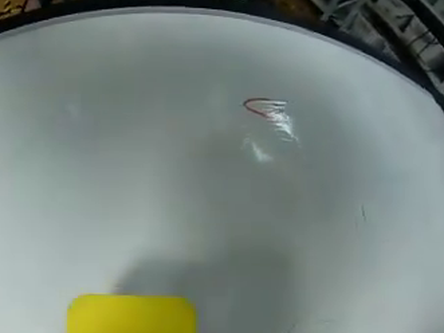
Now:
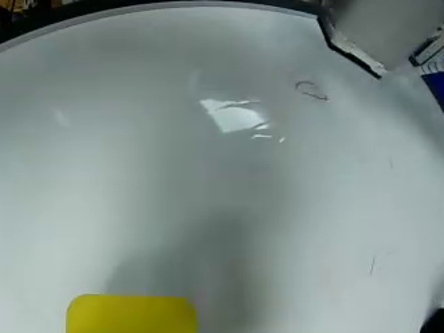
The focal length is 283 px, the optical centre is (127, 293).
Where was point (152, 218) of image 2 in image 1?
[7, 231]
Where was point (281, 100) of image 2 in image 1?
[214, 116]
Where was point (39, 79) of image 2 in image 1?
out of view
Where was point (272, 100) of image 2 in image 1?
[201, 115]
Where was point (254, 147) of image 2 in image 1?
[144, 167]
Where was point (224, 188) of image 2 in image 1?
[86, 211]
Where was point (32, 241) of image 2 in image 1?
out of view
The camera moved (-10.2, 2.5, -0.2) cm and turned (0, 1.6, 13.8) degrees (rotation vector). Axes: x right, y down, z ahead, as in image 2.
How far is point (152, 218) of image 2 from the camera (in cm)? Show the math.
Match in image 1: (7, 231)
Lens distortion: too large to triangulate
Depth ~ 16.3 cm
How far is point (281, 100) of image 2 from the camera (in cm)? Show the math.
Match in image 1: (214, 116)
Lens distortion: too large to triangulate
Depth ~ 16.7 cm
